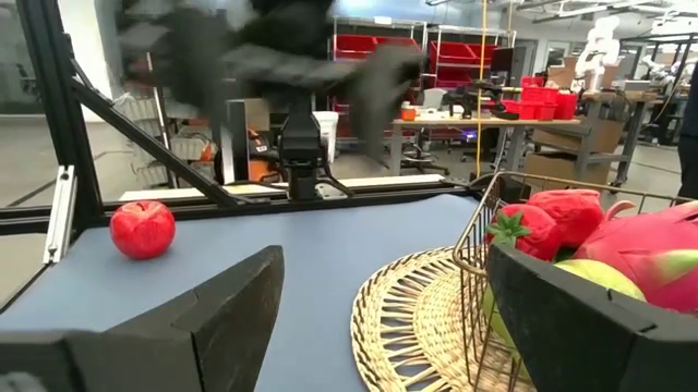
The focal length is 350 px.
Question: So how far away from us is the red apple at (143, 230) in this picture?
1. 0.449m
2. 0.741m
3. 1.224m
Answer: 1

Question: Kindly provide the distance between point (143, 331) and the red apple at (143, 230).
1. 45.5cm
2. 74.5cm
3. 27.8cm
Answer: 1

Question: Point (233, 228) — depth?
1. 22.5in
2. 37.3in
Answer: 1

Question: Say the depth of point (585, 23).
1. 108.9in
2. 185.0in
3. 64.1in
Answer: 2

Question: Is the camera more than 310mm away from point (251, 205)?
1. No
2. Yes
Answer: 2

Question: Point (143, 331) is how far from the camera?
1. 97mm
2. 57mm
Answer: 2

